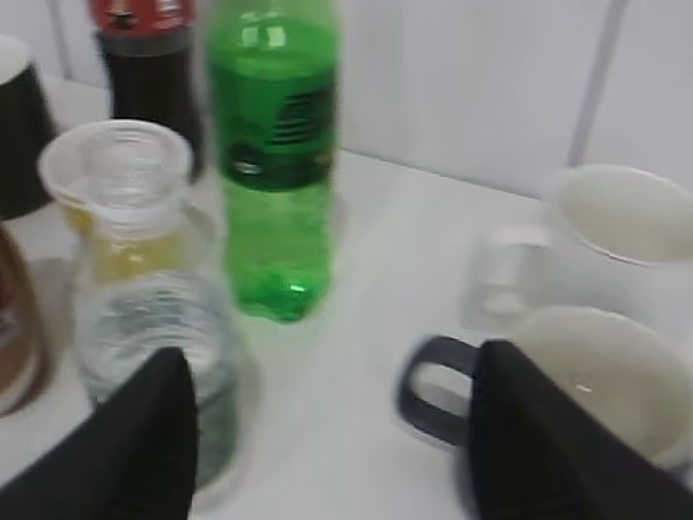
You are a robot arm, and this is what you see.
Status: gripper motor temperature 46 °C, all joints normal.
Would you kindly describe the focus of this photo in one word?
Blurry

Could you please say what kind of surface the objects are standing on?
They are standing on a flat white surface.

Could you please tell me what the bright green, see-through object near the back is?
A green plastic bottle

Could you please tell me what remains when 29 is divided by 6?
Dividing 29 by 6 leaves a remainder of 5.

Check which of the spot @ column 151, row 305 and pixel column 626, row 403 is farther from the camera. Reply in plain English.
Pixel column 626, row 403, I'd say.

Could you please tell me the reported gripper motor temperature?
46 °C

